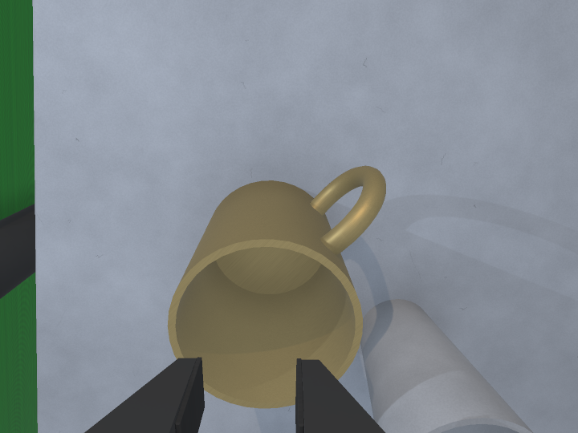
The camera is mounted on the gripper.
Query: Depth to the cup at <426, 378>, please. Report lengths in mm. Return JSON.
Result: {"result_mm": 186}
Query: So how far is the cup at <426, 378> from point <223, 350>? Report lengths in mm. Return JSON.
Result: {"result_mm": 95}
Query: Determine whether the mug at <273, 289> is positioned at a distance of less than 100 mm from the camera. Return JSON.
Result: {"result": false}
Query: what is distance of point <284, 147> to the camera
Report lengths in mm. Return JSON.
Result: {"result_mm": 234}
Query: Roughly how far is point <572, 216> from the mug at <273, 289> in the actual scene? Report lengths in mm. Return JSON.
Result: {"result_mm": 192}
Query: What distance separates point <223, 350> from the camera? Report lengths in mm. Return JSON.
Result: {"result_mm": 191}
